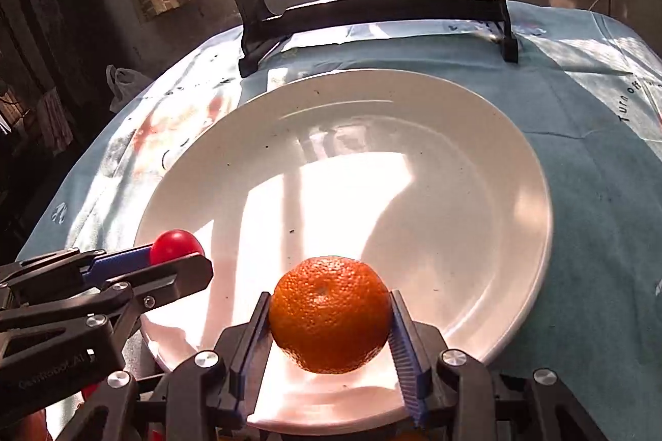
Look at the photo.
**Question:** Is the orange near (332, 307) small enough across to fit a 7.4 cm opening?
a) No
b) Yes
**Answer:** b) Yes

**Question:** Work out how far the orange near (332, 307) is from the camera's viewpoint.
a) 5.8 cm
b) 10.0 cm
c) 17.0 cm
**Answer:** b) 10.0 cm

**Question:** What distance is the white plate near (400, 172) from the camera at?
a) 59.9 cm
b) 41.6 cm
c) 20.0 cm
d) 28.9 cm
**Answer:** c) 20.0 cm

